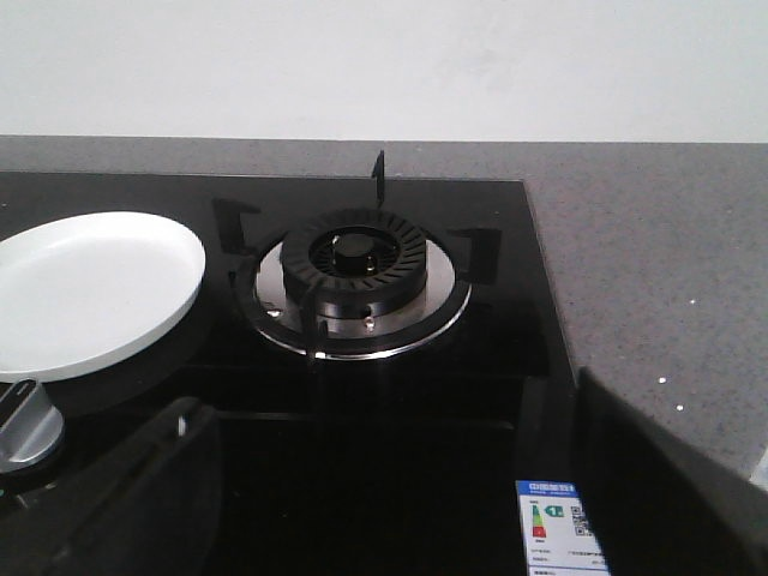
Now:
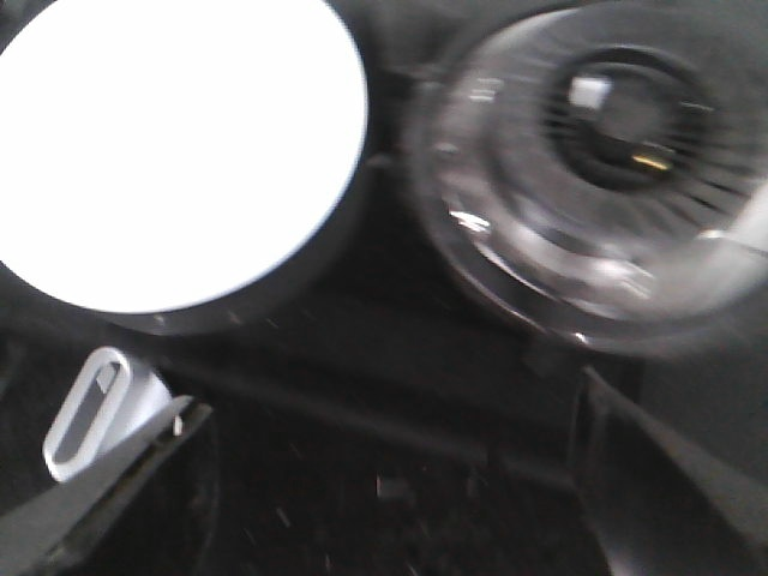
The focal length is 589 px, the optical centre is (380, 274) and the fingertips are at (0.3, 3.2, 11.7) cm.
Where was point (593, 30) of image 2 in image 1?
[330, 220]
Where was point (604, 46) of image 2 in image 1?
[338, 227]
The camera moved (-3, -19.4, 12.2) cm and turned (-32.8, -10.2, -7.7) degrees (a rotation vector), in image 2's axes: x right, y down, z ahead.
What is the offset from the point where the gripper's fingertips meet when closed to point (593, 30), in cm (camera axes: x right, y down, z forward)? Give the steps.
In image 1: (330, 220)
Lens distortion: small
With the camera's turn undone = (330, 220) rotated by (32.8, 10.2, 7.7) degrees = (476, -188)
Shift in y = -188 − 30 = -218 px
Pixels from centre = -188 − 274 = -462 px
Depth = (focal length × move down − pixels from centre × move ahead) ÷ shift = (589 × (-19.4) − (-462) × 12.2) ÷ (-218) = (-11426.6 − (-5636.4)) ÷ (-218) = -5790.2 ÷ (-218) = 26.6 cm
Right of the camera ≈ 9.5 cm
Down from the camera ≈ -10.9 cm
Offset = (right, down, depth) − fingertips = (9.5, -10.9, 26.6) − (0.3, 3.2, 11.7) = (9.2, -14.1, 14.9) cm
Between the fingers? no
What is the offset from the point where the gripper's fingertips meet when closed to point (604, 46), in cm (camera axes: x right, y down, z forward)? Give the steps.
In image 1: (338, 227)
Lens distortion: small
With the camera's turn undone = (338, 227) rotated by (32.8, 10.2, 7.7) degrees = (485, -176)
Shift in y = -176 − 46 = -222 px
Pixels from centre = -176 − 274 = -450 px
Depth = (focal length × move down − pixels from centre × move ahead) ÷ shift = (589 × (-19.4) − (-450) × 12.2) ÷ (-222) = (-11426.6 − (-5490)) ÷ (-222) = -5936.6 ÷ (-222) = 26.7 cm
Right of the camera ≈ 10.0 cm
Down from the camera ≈ -10.2 cm
Offset = (right, down, depth) − fingertips = (10.0, -10.2, 26.7) − (0.3, 3.2, 11.7) = (9.7, -13.4, 15.0) cm
Between the fingers? no
